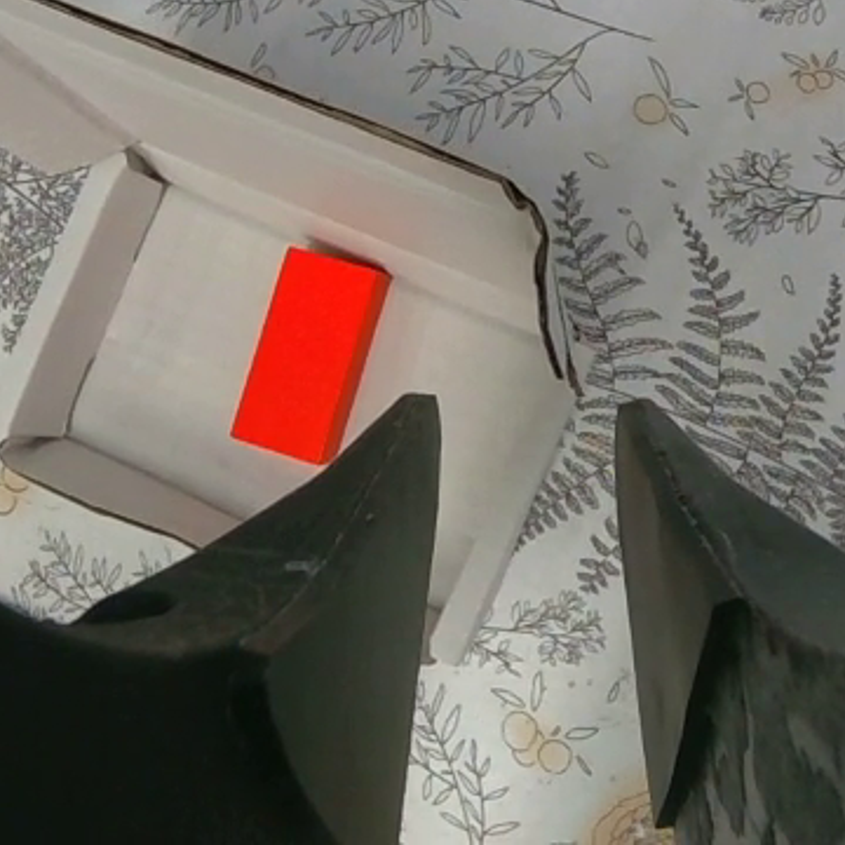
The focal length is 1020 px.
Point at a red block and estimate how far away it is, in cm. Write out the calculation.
Position in the image: (318, 334)
Edges: (281, 452), (340, 259)
Apparent span = √((340 - 281)² + (452 - 259)²) = 202 px
Actual span ≈ 5.0 cm
Depth = focal length · actual span / apparent span = 1020 · 5.0 / 202 = 25.2 cm
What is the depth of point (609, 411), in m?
0.257
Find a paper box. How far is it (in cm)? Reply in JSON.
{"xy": [116, 346], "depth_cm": 27.1}
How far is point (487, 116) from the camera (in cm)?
26.8
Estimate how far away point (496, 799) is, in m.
0.251
